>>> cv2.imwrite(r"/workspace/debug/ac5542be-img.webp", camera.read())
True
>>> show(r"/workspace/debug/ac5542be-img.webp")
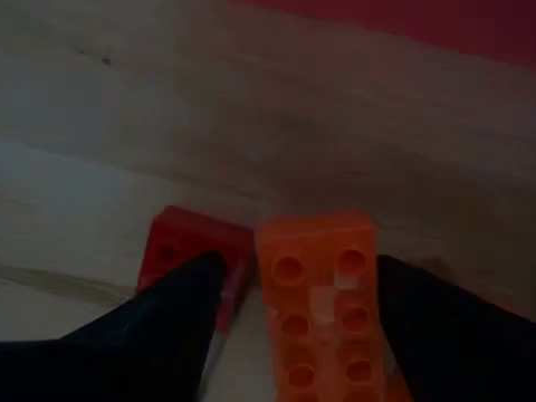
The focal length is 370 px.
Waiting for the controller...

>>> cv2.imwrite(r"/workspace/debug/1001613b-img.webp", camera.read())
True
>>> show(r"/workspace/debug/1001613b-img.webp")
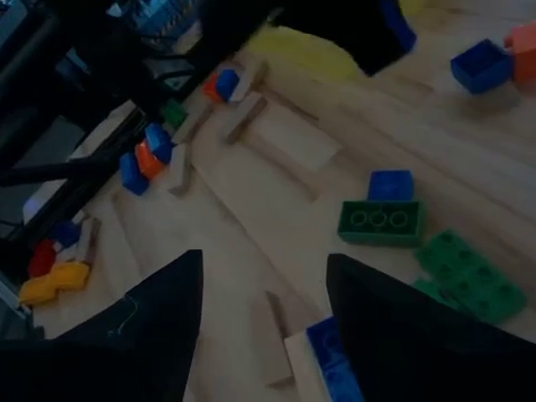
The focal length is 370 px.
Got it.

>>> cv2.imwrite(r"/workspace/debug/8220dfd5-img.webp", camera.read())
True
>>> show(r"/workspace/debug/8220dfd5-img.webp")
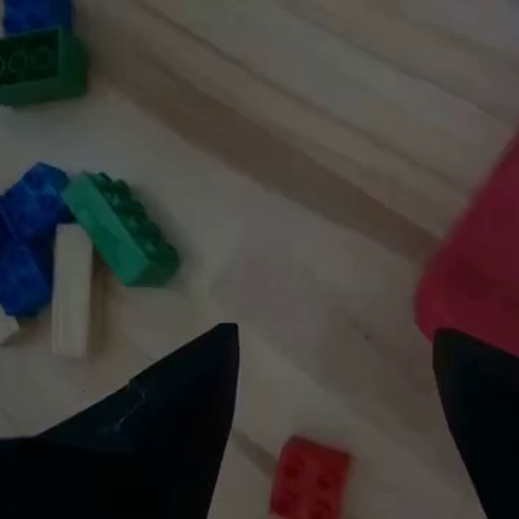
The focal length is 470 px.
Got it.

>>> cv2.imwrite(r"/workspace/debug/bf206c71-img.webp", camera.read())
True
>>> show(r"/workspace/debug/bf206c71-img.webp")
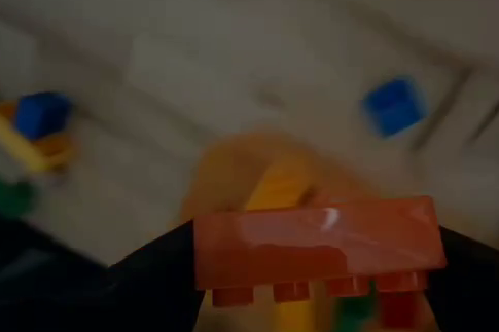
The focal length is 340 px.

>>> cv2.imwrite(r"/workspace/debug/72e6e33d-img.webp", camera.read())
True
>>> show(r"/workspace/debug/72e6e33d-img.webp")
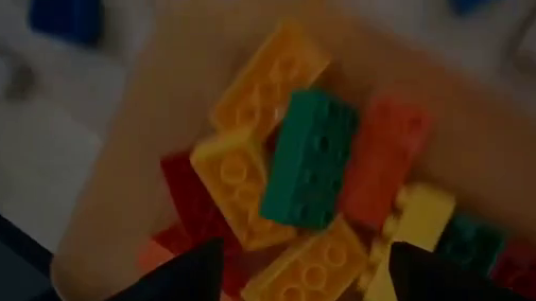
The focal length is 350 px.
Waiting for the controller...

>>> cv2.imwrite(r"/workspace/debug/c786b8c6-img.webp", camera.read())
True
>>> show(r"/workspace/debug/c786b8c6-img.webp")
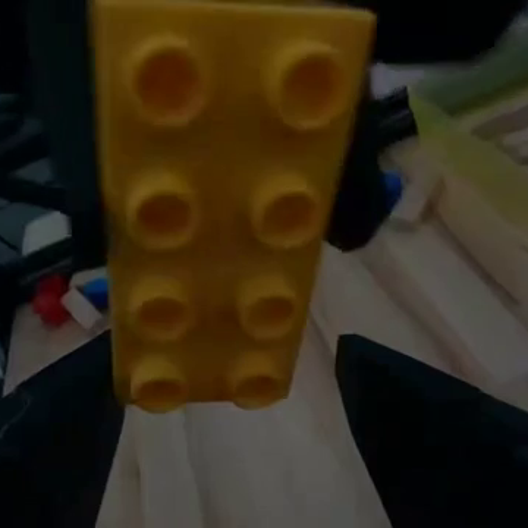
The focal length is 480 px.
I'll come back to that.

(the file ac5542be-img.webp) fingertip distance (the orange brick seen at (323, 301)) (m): 0.016
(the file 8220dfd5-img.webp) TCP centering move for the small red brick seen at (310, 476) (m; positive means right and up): (-0.004, -0.115)
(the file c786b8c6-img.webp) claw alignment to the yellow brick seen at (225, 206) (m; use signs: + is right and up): (-0.006, +0.040)
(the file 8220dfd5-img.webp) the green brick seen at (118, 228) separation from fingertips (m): 0.164
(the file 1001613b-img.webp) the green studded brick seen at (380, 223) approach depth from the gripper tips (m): 0.182
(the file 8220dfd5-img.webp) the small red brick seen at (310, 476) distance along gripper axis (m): 0.073
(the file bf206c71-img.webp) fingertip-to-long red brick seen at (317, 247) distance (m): 0.025
